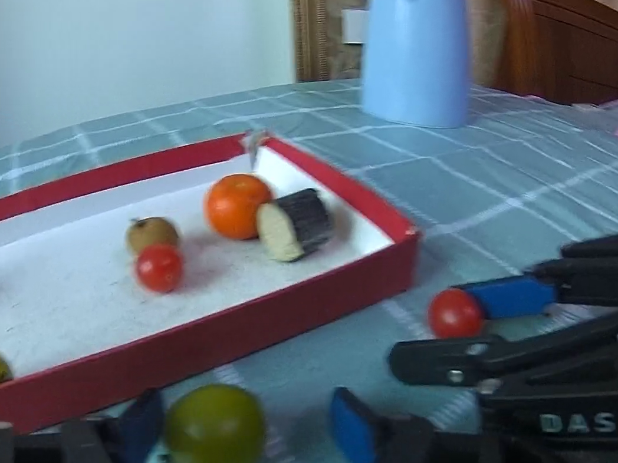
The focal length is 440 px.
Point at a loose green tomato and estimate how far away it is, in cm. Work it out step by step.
Position in the image: (214, 436)
Endpoints: (164, 435), (266, 435)
Size in pixels = 266 − 164 = 102 px
Real size ≈ 3.2 cm
Distance = focal length × real size ÷ size in pixels = 440 × 3.2 ÷ 102 = 13.8 cm
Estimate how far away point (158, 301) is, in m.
0.224
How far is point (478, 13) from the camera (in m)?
0.948
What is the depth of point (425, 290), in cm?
22.1
